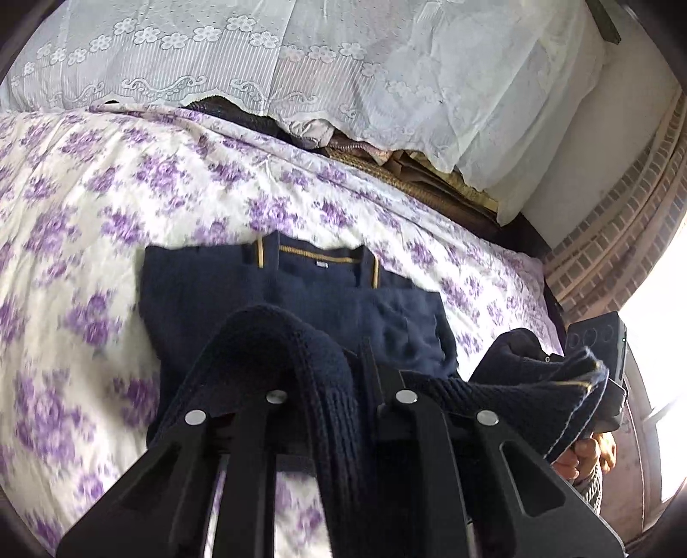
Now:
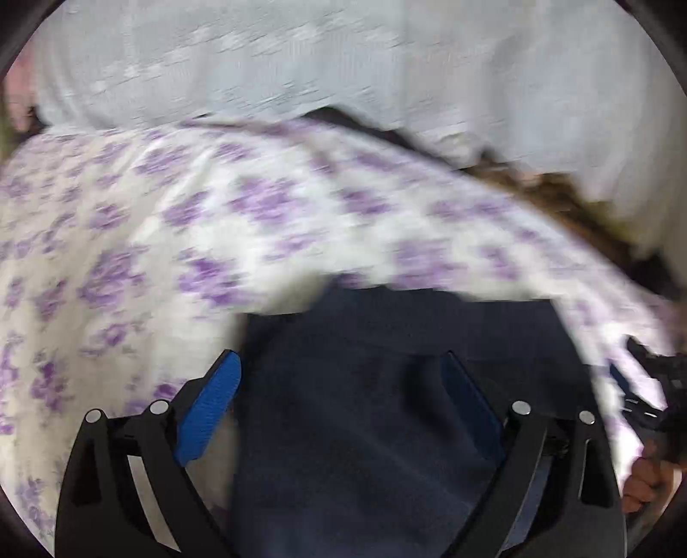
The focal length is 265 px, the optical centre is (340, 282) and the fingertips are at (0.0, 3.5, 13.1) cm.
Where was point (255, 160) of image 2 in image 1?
[152, 142]
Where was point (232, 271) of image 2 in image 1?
[137, 221]
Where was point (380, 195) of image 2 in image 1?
[240, 167]
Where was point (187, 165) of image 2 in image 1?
[101, 146]
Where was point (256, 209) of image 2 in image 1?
[153, 179]
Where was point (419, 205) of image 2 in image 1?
[269, 175]
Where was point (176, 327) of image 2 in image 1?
[102, 258]
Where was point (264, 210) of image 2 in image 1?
[158, 180]
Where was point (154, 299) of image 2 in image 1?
[84, 243]
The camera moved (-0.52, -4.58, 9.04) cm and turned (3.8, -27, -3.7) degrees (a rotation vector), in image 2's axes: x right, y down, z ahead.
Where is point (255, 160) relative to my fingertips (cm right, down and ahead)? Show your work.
Match in image 1: (152, 142)
Lens distortion: too large to triangulate
Depth ≈ 24.8 cm
Right of the camera ≈ -8.9 cm
Down from the camera ≈ -12.8 cm
From the fingertips = (right, down, depth) - fingertips = (-8.9, -12.8, 24.8) - (0.0, 3.5, 13.1) = (-8.9, -16.3, 11.7) cm
Between the fingers? no
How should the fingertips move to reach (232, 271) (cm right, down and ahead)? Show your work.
Match in image 1: (137, 221)
Lens distortion: too large to triangulate
Depth ≈ 18.1 cm
Right of the camera ≈ -7.8 cm
Down from the camera ≈ -0.8 cm
From the fingertips = (right, down, depth) - fingertips = (-7.8, -0.8, 18.1) - (0.0, 3.5, 13.1) = (-7.8, -4.3, 5.0) cm
Between the fingers? no
